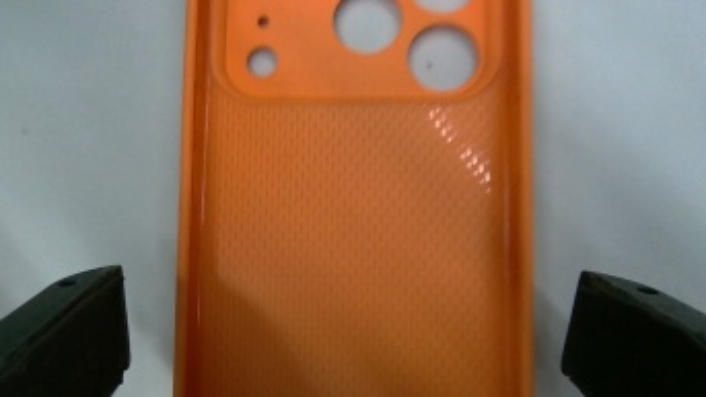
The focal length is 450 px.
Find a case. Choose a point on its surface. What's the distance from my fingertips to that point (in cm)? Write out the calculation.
Where the fingertips would meet: pixel (336, 273), depth: about 11.2 cm
Case: pixel (357, 278), depth: about 10.0 cm
Ahead = object depth - fingertip depth = 10.0 - 11.2 = -1.2 cm
Right of the fingertips: about 0.4 cm
Down from the fingertips: about 0.1 cm
Distance = sqrt(ahead^2 + right^2 + down^2) = sqrt((-1.2)^2 + 0.4^2 + 0.1^2) = 1.3 cm
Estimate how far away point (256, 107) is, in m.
0.106
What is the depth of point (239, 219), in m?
0.104
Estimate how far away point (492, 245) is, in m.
0.098
